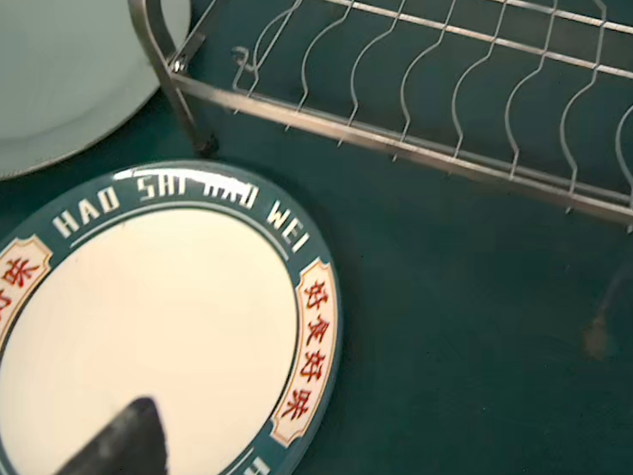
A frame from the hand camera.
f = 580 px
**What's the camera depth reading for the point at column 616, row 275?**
~33.7 cm.

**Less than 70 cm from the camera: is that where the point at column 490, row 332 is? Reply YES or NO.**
YES.

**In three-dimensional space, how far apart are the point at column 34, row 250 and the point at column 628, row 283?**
~34.3 cm.

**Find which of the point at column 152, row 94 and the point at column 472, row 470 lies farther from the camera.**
The point at column 152, row 94.

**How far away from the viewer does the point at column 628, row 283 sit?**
~33.4 cm.

